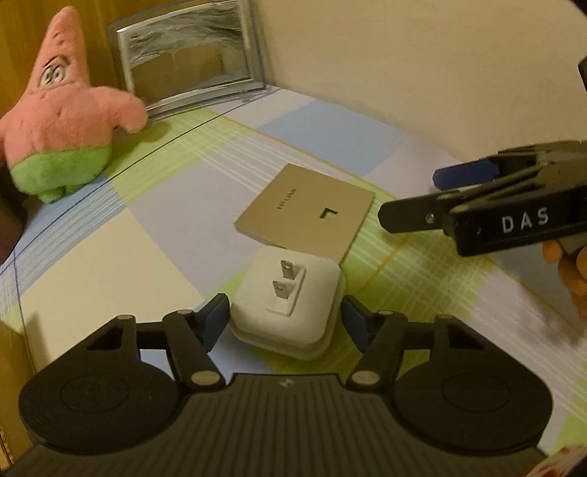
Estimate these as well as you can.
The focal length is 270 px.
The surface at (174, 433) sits 40 millimeters from the camera.
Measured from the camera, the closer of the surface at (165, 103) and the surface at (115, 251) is the surface at (115, 251).
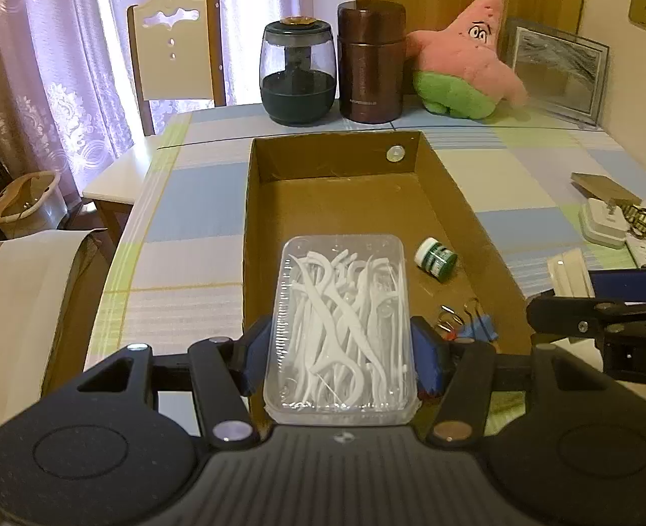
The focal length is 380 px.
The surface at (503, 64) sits 520 millimeters from the camera.
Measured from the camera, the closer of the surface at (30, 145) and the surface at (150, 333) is the surface at (150, 333).
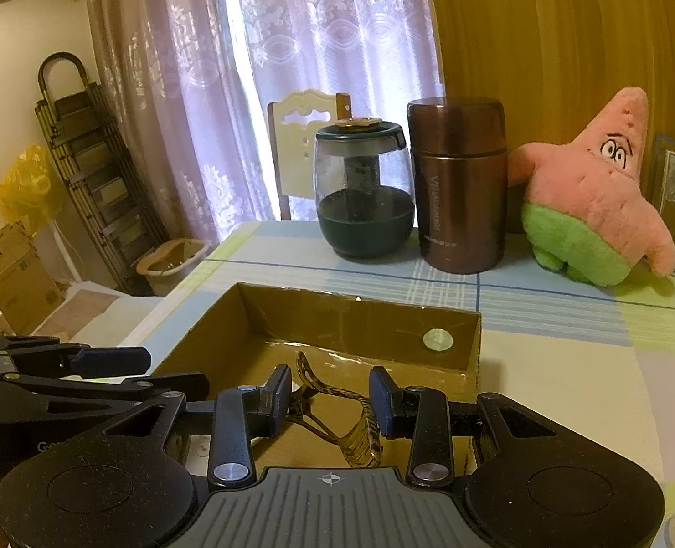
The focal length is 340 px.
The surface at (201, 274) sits 456 millimeters from the camera.
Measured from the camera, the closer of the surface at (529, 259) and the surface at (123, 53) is the surface at (529, 259).
